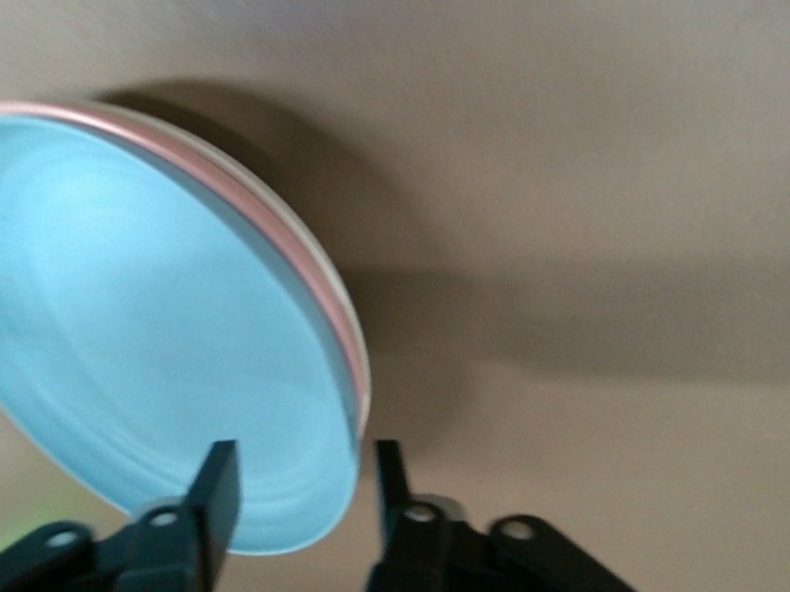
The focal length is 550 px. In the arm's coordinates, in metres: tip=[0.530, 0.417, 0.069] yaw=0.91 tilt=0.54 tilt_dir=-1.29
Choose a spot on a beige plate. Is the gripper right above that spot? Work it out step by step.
Beige plate: pixel (364, 375)
Spot straight below the gripper: (368, 334)
Offset right in the picture ~ 0.011 m
Offset up in the picture ~ 0.017 m, ignoring height (the point only appears below the landing spot because of the viewpoint)
Picture right, in the arm's axes = (cos(yaw), sin(yaw)) = (cos(0.91), sin(0.91)) = (0.614, 0.790)
Picture up, in the arm's axes = (-sin(yaw), cos(yaw)) = (-0.790, 0.614)
Move = offset right * picture right + offset up * picture up = 0.011 * (0.614, 0.790) + 0.017 * (-0.790, 0.614) = (-0.007, 0.019) m
New position = tip + move = (0.530, 0.417) + (-0.007, 0.019) = (0.523, 0.436) m
Distance to move = sqrt((-0.007)**2 + 0.019**2) = 0.02025 m
Lined up (within 0.02 m)? 0.02025 >= 0.02, so no
